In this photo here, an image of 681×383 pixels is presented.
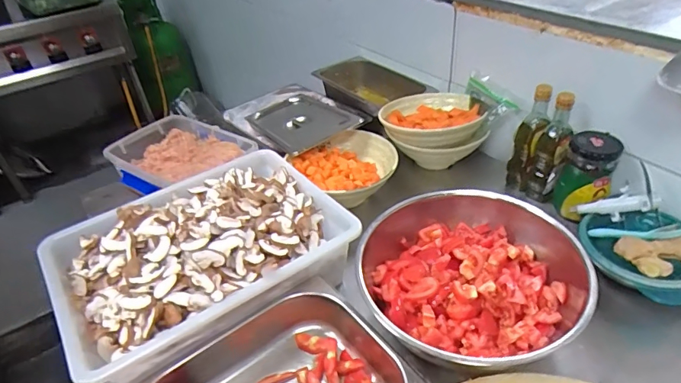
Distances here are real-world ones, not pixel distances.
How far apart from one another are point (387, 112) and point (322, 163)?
197 mm

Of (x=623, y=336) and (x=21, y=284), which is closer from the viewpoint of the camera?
(x=623, y=336)

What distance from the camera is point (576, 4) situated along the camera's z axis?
2.651ft

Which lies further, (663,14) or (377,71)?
(377,71)

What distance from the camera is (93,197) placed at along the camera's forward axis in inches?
41.48

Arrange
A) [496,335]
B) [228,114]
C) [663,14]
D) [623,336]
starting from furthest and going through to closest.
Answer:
[228,114], [663,14], [623,336], [496,335]

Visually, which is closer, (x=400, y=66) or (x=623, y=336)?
(x=623, y=336)

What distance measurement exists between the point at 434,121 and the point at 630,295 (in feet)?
1.672

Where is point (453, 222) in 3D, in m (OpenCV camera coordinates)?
(0.190, 0.052, 0.757)

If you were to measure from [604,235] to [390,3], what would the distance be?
84.5 cm

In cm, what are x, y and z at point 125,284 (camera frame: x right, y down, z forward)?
(-30.4, 13.2, 64.6)

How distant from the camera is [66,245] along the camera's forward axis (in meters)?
0.764

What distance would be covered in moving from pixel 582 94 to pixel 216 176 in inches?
27.06

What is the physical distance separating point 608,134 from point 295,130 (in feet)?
2.155

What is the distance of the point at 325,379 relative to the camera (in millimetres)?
627

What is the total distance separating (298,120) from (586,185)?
0.654 m

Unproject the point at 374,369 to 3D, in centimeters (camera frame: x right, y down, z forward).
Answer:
(4.8, 24.9, 62.7)

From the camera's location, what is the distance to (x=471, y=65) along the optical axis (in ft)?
3.368

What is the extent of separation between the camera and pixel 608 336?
2.092ft

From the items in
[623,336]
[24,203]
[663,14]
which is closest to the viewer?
[623,336]

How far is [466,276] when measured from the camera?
63.0 centimetres

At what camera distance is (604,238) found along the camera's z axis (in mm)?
733

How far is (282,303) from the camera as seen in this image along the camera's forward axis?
2.258 ft
